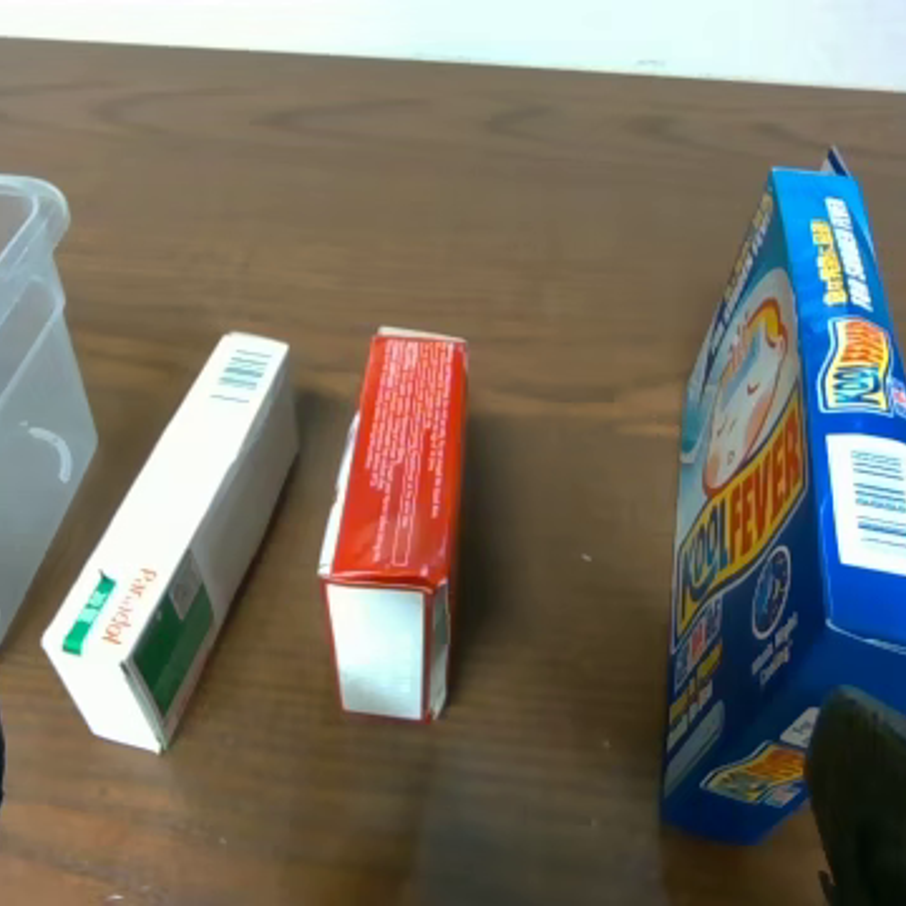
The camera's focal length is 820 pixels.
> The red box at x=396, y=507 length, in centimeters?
About 11.0 centimetres.
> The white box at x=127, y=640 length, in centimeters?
About 12.6 centimetres.
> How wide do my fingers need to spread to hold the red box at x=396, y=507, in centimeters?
About 3.0 centimetres.
